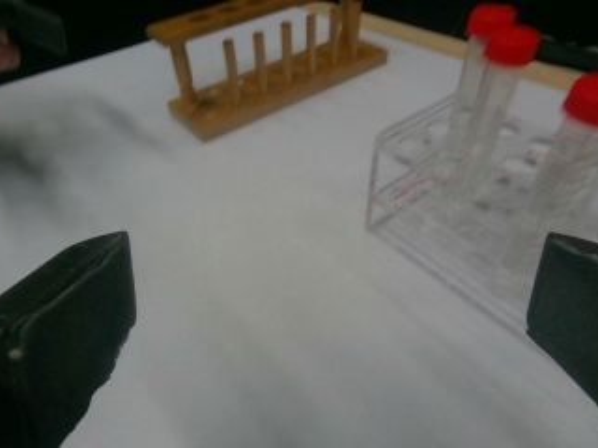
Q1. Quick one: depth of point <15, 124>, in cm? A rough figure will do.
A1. 40 centimeters.

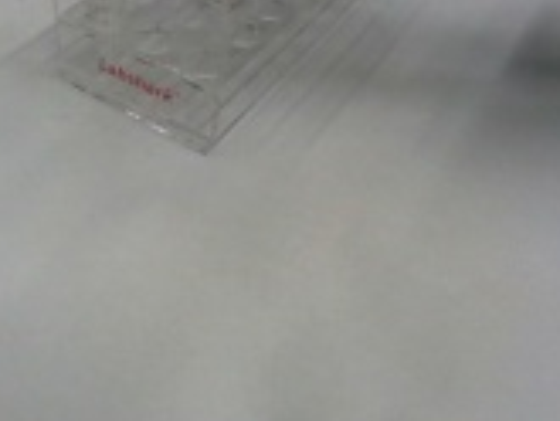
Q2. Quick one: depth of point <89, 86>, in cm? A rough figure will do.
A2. 30 centimeters.

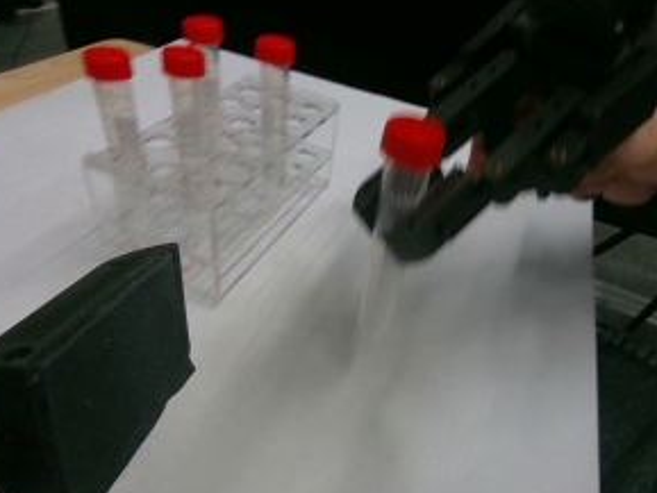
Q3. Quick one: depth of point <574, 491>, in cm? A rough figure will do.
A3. 22 centimeters.

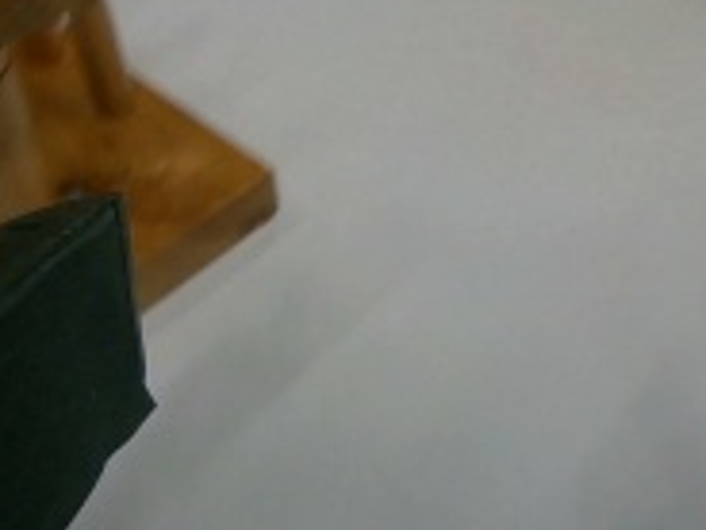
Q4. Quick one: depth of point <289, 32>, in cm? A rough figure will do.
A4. 26 centimeters.

